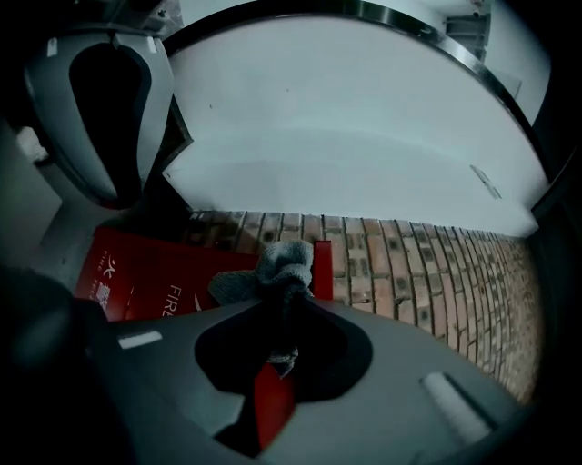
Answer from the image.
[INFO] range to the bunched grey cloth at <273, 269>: 11.8 centimeters
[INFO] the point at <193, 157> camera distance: 30.5 centimeters
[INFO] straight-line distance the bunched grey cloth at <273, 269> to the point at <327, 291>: 5.0 centimeters
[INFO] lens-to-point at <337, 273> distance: 31.2 centimeters
